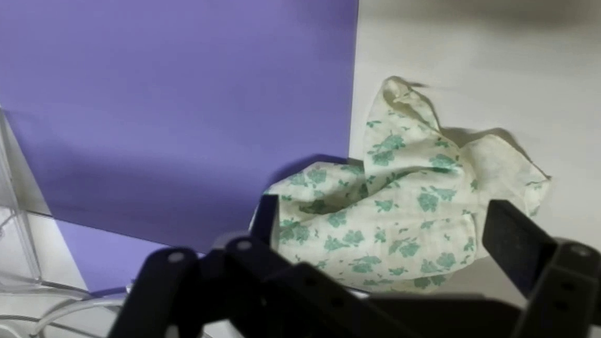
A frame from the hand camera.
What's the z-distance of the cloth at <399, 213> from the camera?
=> The depth is 0.250 meters.
